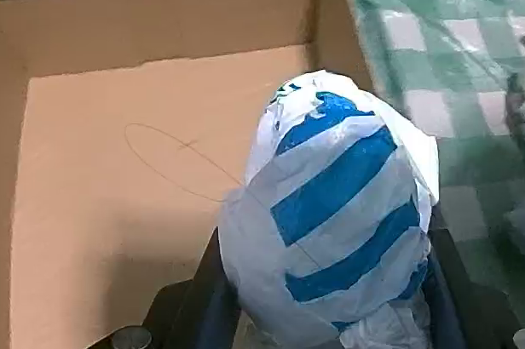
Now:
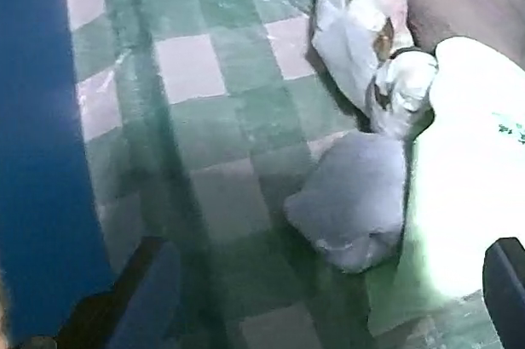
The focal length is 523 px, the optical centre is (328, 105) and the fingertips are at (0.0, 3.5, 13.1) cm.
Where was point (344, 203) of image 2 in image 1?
out of view
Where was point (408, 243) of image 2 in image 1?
out of view
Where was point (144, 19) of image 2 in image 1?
[393, 72]
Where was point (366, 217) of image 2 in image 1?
out of view
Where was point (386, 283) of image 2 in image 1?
out of view
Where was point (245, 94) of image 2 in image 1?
[467, 139]
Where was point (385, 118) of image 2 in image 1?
out of view
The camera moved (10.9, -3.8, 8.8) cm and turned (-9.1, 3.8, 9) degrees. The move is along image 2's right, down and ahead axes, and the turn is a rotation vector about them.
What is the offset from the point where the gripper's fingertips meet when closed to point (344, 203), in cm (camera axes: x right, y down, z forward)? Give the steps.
Same point in image 1: out of view, so can't triangulate
Depth ≈ 19.0 cm
Right of the camera = (x − centre x) × depth ÷ focal length = (344 − 328) × 19.0 ÷ 523 = 0.6 cm
Down from the camera = (y − centre y) × depth ÷ focal length = (203 − 105) × 19.0 ÷ 523 = 3.6 cm
From the fingertips = (right, down, depth) − fingertips = (0.6, 3.6, 19.0) − (0.0, 3.5, 13.1) = (0.6, 0.1, 5.9) cm
Is that point where the fingertips would close? no
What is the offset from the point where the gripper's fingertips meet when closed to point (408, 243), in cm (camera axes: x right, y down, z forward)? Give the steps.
Same point in image 1: out of view, so can't triangulate
Depth ≈ 18.2 cm
Right of the camera ≈ 2.9 cm
Down from the camera ≈ 5.0 cm
From the fingertips = (right, down, depth) − fingertips = (2.9, 5.0, 18.2) − (0.0, 3.5, 13.1) = (2.9, 1.5, 5.1) cm
Is that point where the fingertips would close? no
